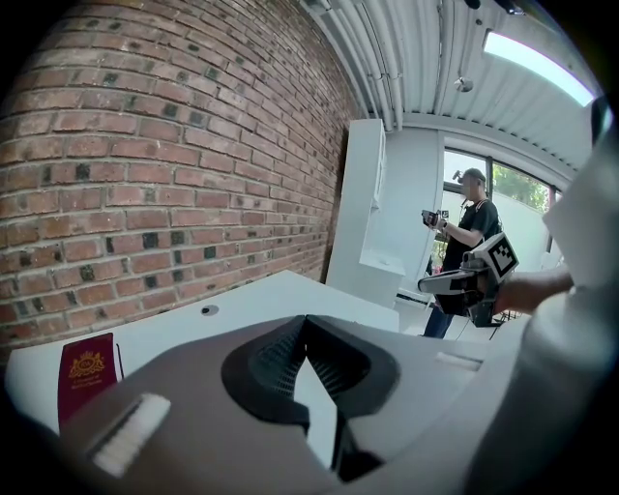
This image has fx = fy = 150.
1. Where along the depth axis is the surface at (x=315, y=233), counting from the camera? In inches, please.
about 40.9 in
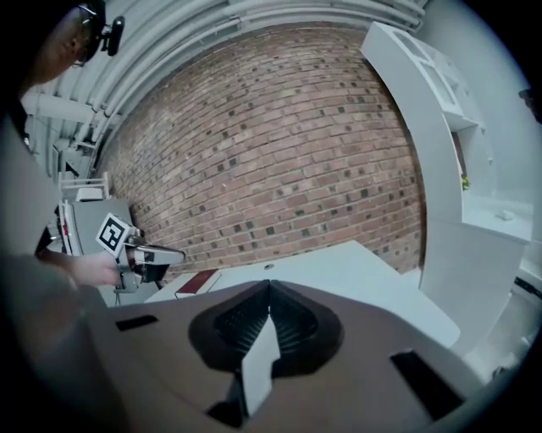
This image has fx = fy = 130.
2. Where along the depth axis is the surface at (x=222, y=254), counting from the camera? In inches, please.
about 29.4 in
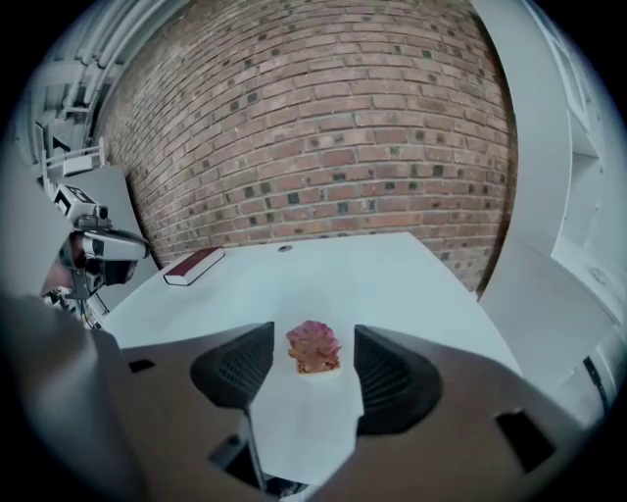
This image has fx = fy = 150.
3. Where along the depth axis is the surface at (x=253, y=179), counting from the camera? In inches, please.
about 20.2 in
